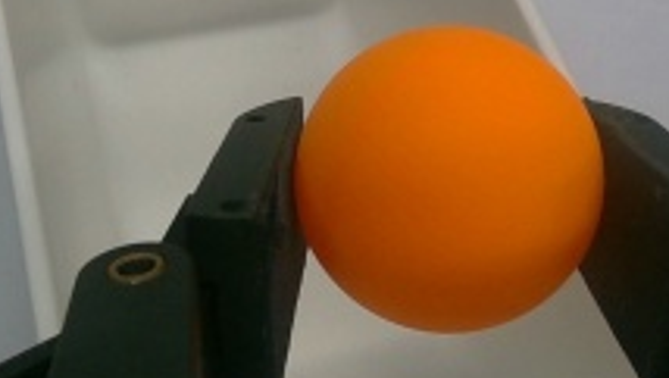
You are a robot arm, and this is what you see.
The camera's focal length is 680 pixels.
Pixel (373, 270) has a depth from the camera of 8.4 centimetres.
Pixel (573, 257) has a depth from the camera of 8.6 centimetres.
Pixel (342, 367) has a depth from the camera of 19.1 centimetres.
The orange ball at (448, 179) has a depth from the camera of 8.0 centimetres.
Pixel (661, 42) has a depth from the camera of 25.1 centimetres.
Pixel (236, 14) has a depth from the camera of 22.5 centimetres.
The depth of pixel (242, 23) is 22.8 centimetres.
